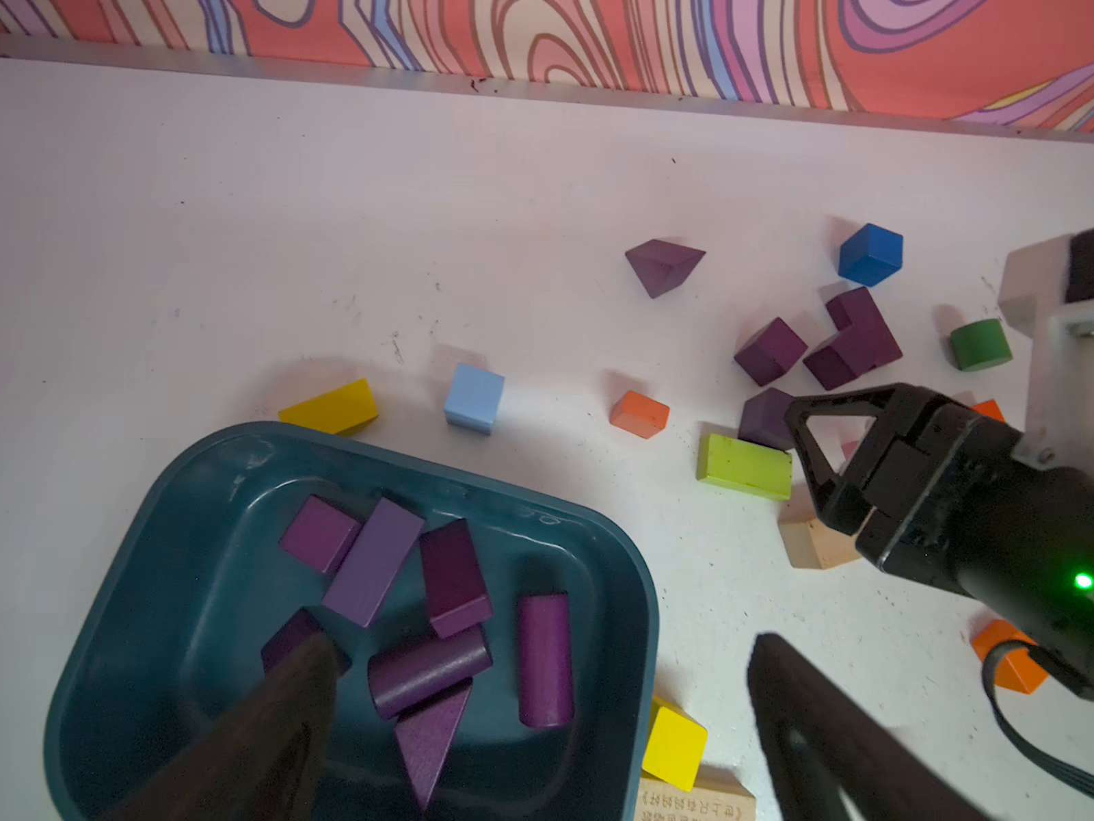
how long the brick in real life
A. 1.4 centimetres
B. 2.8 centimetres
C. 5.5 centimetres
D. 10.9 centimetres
C

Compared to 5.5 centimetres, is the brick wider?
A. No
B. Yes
A

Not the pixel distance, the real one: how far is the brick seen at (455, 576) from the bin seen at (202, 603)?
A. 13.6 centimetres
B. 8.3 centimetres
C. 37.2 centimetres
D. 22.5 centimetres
A

